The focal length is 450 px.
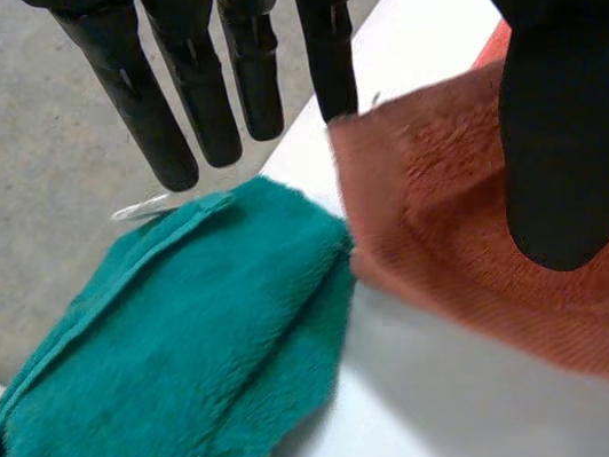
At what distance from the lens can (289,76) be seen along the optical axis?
0.60 m

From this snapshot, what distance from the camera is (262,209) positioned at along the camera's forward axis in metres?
0.27

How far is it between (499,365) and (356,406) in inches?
2.52

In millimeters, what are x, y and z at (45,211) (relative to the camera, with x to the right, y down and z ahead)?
(-296, -19, 529)

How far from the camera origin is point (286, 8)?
59.0 centimetres

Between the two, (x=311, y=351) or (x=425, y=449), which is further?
(x=311, y=351)

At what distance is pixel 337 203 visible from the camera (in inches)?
12.49

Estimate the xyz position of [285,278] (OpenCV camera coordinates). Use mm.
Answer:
(-9, 25, 220)

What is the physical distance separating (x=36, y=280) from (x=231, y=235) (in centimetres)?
39.4

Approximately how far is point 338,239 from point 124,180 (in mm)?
394

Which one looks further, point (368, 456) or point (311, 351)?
point (311, 351)

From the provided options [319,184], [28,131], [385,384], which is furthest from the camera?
[28,131]

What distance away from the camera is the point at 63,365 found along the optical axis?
22.5 centimetres

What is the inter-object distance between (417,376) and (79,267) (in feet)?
1.62

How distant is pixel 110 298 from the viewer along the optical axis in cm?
23.8

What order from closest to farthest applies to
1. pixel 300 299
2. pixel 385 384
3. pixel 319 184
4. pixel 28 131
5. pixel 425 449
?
1. pixel 425 449
2. pixel 385 384
3. pixel 300 299
4. pixel 319 184
5. pixel 28 131

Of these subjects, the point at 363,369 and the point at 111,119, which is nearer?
the point at 363,369

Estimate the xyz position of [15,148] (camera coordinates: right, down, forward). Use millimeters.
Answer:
(-317, -88, 510)

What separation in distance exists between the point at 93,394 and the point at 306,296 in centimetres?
10.2

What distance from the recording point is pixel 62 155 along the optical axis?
527 mm

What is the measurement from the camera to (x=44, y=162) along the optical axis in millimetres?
521

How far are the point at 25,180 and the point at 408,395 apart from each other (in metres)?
0.51

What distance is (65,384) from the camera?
0.21 metres
